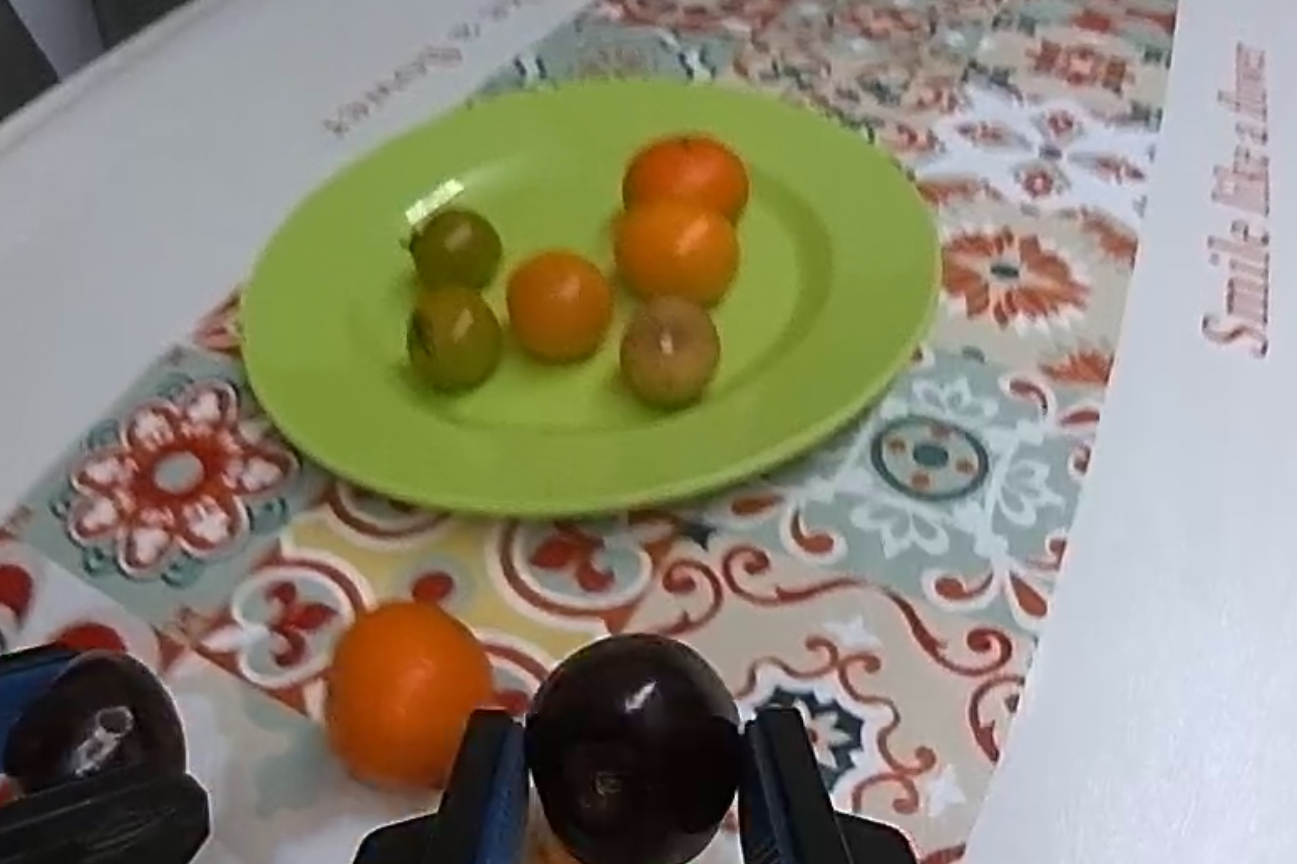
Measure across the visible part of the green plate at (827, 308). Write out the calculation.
Real size ≈ 21.4 cm
Opposite edges: (242, 345), (938, 252)
Size in pixels = √((938 − 242)² + (345 − 252)²) = 702 px
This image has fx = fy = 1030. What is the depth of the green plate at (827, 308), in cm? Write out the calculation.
Distance from the camera = focal length × real size ÷ size in pixels = 1030 × 21.4 ÷ 702 = 31.4 cm
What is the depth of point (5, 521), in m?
0.29
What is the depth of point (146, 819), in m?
0.12
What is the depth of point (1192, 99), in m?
0.41
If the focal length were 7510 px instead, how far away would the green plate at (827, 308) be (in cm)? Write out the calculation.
Distance from the camera = focal length × real size ÷ size in pixels = 7510 × 21.4 ÷ 702 = 228.9 cm
